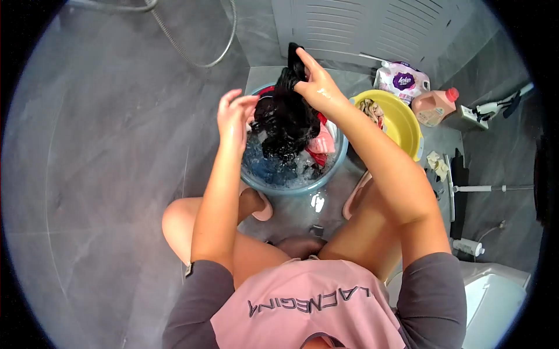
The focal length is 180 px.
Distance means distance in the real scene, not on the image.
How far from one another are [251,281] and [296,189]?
410 mm

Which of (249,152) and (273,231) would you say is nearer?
(249,152)

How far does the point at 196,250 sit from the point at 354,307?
289 millimetres

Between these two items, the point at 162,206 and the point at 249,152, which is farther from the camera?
the point at 249,152

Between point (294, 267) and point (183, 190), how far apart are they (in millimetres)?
363

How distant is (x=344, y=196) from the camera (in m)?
0.744

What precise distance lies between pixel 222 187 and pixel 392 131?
80.3 cm

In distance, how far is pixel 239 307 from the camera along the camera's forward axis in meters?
0.213

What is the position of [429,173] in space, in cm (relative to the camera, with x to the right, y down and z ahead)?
(81.6, -4.5, 68.7)

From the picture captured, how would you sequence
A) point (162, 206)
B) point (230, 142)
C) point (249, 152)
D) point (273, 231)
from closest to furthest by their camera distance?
point (230, 142) → point (162, 206) → point (249, 152) → point (273, 231)

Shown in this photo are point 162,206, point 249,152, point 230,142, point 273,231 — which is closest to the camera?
point 230,142

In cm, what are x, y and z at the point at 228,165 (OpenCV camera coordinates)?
(-9.0, -3.2, 34.0)

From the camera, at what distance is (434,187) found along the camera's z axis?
2.098 feet

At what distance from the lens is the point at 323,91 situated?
24.0 cm

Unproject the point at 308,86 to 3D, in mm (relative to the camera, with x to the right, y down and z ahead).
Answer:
(50, -145, 244)

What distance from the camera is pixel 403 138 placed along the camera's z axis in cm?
68.0

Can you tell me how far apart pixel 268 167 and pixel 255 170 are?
0.049m

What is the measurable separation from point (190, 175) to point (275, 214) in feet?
1.361

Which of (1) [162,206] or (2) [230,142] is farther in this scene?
(1) [162,206]

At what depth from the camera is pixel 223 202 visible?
0.332 m

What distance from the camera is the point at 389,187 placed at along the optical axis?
24.1 centimetres

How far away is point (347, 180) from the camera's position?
747mm

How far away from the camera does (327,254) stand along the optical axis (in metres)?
0.431
